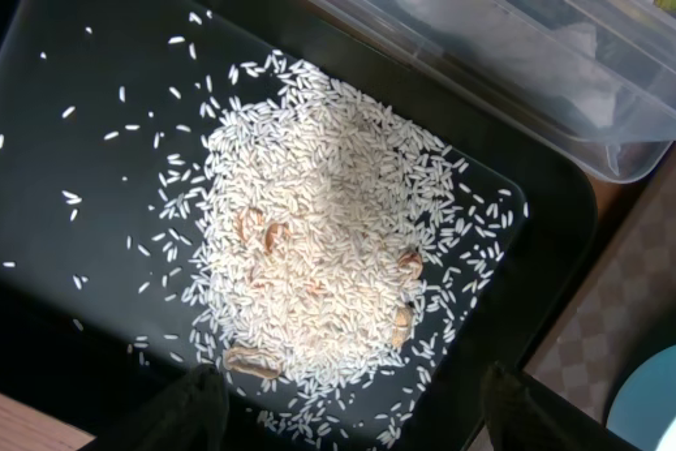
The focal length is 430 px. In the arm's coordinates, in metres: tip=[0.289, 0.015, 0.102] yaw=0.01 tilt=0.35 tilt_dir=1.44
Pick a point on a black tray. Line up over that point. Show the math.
Black tray: at (59, 369)
Going straight down, the gripper lands at: (337, 283)
Offset right in the image ≈ -0.125 m
Offset up in the image ≈ -0.038 m
Image right, in the arm's axes = (cos(yaw), sin(yaw)) = (cos(0.01), sin(0.01)) = (1.000, 0.010)
Image up, in the arm's axes = (-sin(yaw), cos(yaw)) = (-0.010, 1.000)
Move = offset right · image right + offset up · image up = -0.125 · (1.000, 0.010) + (-0.038) · (-0.010, 1.000) = (-0.125, -0.039) m
New position = tip + move = (0.289, 0.015) + (-0.125, -0.039) = (0.164, -0.024) m
Distance to move = √((-0.125)² + (-0.039)²) = 0.131 m
Lined up already (within 0.02 m)? 0.131 ≥ 0.02, so no
